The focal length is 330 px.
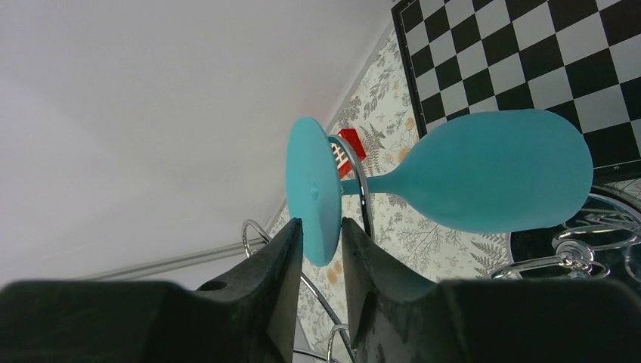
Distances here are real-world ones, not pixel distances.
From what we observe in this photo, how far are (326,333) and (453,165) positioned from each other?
0.747m

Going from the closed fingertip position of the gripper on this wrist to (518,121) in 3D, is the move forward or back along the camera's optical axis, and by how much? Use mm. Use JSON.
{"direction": "forward", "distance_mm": 28}

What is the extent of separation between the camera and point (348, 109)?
2.126 feet

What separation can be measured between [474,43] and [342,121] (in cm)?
30.8

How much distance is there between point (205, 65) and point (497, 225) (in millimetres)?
448

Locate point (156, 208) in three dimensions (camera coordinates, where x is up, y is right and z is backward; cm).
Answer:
(-5.0, -36.5, -70.8)

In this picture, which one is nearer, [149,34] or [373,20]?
[149,34]

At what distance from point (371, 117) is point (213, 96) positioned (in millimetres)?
275

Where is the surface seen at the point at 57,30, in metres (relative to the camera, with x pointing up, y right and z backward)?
(0.173, -0.298, -0.363)

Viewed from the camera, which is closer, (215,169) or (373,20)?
(373,20)

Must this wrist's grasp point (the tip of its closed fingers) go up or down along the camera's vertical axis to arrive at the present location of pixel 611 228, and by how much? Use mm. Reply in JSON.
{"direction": "down", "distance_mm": 24}

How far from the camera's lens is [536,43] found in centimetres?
34.4

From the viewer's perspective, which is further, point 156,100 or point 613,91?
point 156,100

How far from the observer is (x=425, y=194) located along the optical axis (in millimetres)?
171

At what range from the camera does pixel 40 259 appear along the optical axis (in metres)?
0.685

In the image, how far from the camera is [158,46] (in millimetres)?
425

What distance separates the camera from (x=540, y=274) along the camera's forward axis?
372 mm

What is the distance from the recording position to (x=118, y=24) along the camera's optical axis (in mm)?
383

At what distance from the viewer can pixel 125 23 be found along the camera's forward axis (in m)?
0.387

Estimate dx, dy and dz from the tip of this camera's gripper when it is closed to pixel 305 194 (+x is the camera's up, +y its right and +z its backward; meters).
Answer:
(0.013, -0.009, -0.021)

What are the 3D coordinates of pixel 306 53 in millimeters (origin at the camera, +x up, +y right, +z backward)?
(216, -28, -535)

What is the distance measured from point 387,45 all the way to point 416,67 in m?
0.098

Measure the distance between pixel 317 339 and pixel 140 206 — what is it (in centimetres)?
54.0

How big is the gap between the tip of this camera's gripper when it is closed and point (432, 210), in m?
0.064

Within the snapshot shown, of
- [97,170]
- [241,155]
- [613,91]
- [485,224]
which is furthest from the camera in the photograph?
[241,155]

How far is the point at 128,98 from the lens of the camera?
0.468 m

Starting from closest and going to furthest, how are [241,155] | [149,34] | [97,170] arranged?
[149,34]
[97,170]
[241,155]
